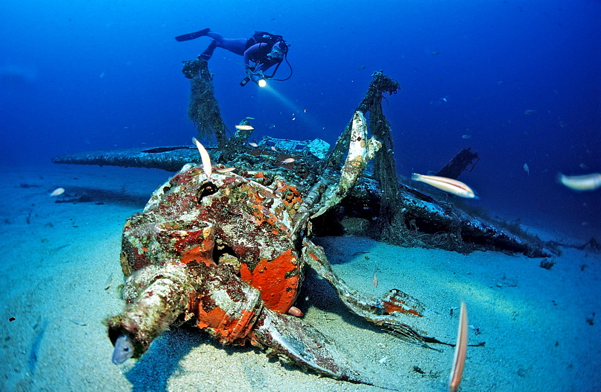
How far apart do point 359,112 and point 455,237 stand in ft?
14.2

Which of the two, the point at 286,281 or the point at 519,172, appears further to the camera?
the point at 519,172

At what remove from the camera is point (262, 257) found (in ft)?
7.61

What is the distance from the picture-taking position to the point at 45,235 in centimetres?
456

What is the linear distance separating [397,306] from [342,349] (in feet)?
3.07

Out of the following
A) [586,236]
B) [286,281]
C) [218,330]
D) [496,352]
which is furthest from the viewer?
[586,236]

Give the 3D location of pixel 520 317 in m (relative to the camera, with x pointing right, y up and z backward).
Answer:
(3.13, -1.73, -3.67)

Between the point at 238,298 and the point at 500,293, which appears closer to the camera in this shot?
the point at 238,298

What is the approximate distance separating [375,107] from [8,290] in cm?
600

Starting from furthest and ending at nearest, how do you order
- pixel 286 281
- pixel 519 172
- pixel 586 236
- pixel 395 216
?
pixel 519 172 > pixel 586 236 > pixel 395 216 > pixel 286 281

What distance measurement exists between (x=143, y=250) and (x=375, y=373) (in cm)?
225

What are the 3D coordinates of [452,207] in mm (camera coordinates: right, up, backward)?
(3701, -285, -6254)

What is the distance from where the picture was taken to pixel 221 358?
7.13ft

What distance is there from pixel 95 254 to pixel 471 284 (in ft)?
19.9

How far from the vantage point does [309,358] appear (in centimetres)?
204

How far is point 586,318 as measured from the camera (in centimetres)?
397

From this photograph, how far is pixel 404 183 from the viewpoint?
8.11m

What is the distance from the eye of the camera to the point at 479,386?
2354 millimetres

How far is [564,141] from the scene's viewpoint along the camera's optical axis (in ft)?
222

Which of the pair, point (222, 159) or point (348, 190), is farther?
point (222, 159)

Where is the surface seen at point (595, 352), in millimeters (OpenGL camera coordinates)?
(3648, -1934, -3180)

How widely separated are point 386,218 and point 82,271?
528 cm

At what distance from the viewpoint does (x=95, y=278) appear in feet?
10.2
